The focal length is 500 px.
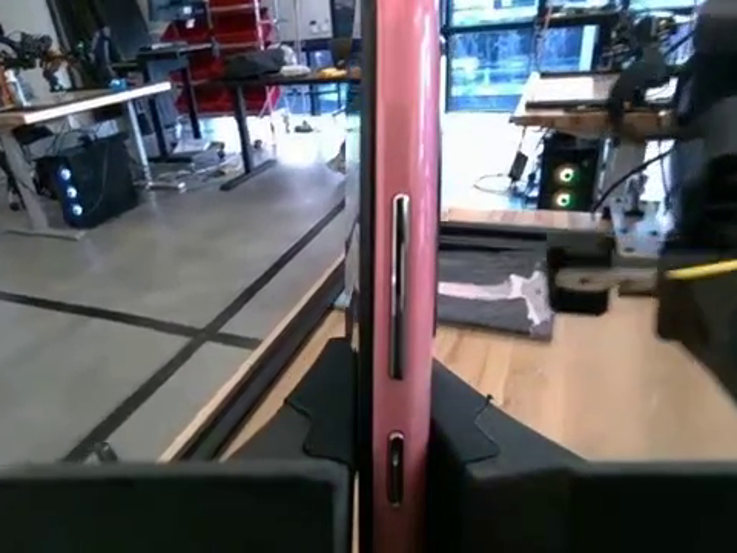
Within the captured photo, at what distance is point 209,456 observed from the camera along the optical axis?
346 mm

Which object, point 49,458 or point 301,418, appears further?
point 49,458

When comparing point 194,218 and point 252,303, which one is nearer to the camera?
point 252,303

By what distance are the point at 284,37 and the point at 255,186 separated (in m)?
1.586

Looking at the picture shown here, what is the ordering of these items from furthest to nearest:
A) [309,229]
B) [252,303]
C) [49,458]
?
[309,229]
[252,303]
[49,458]

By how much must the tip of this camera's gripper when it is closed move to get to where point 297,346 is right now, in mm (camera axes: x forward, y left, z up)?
(366, 71, -47)

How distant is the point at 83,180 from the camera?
10.670 ft

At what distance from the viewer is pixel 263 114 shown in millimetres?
4622

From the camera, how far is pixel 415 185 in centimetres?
6.8

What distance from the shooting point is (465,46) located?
466.6 centimetres

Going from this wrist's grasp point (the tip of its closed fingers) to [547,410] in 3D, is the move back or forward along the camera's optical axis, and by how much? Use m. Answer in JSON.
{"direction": "forward", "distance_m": 0.283}

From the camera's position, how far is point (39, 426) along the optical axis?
1.646 meters

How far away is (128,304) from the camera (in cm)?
237.1

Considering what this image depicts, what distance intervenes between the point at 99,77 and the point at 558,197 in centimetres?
338.0

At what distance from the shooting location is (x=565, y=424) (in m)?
0.379

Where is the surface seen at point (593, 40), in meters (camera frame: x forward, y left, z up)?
(3.169, -1.378, 1.451)

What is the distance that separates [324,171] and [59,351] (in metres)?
2.623

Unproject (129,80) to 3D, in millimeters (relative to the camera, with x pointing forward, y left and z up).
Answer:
(3867, 1928, 1583)

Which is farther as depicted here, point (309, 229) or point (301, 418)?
point (309, 229)

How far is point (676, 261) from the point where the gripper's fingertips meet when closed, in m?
0.205

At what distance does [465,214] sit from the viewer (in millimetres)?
729

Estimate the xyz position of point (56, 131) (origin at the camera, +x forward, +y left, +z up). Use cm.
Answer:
(328.0, 217.1, 101.1)

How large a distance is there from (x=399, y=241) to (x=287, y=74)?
145.11 inches

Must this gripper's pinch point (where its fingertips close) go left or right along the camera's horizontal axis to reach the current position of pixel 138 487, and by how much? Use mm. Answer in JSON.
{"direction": "left", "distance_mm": 17}

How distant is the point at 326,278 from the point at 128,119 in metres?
3.783

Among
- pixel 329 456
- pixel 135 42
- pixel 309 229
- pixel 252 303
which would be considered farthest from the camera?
pixel 135 42

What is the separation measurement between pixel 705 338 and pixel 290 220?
3.104m
